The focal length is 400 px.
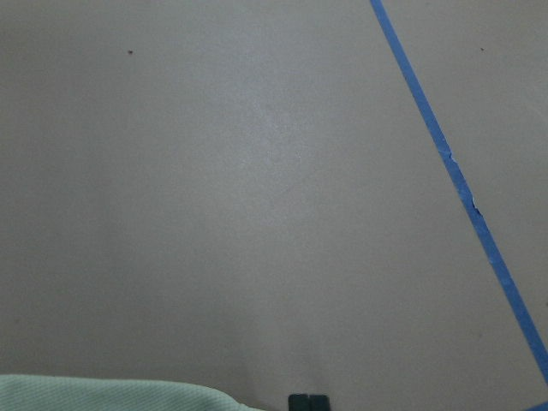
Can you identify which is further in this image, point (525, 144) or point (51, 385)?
point (525, 144)

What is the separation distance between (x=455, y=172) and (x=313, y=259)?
130 millimetres

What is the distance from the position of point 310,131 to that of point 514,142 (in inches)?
6.39

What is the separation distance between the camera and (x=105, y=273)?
9.83 inches

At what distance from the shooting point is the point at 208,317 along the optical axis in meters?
0.245

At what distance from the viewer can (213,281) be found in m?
0.253

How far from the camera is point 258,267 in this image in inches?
10.18

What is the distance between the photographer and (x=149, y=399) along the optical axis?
22.4 centimetres

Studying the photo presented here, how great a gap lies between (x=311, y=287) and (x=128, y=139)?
16.6 centimetres

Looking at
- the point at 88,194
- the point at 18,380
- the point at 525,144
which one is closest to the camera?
the point at 18,380

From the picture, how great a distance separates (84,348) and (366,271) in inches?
7.13

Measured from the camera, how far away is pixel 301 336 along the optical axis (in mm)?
246

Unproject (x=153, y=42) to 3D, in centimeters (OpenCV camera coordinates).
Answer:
(-9.7, -13.0, 31.8)

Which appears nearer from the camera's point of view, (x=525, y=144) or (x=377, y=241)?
(x=377, y=241)

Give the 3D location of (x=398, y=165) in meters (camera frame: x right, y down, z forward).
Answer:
(0.092, -0.029, 0.296)

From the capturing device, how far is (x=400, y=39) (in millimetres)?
341

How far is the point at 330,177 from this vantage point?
0.288 m

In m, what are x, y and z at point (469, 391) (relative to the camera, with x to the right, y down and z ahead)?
(0.120, 0.115, 0.243)

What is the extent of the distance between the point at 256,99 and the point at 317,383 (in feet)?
0.671

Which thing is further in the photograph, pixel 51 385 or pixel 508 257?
pixel 508 257

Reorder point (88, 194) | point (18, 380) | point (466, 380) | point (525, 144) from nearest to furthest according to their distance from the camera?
point (18, 380) → point (466, 380) → point (88, 194) → point (525, 144)

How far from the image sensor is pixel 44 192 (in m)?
0.266

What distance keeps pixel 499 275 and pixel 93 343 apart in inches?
10.48
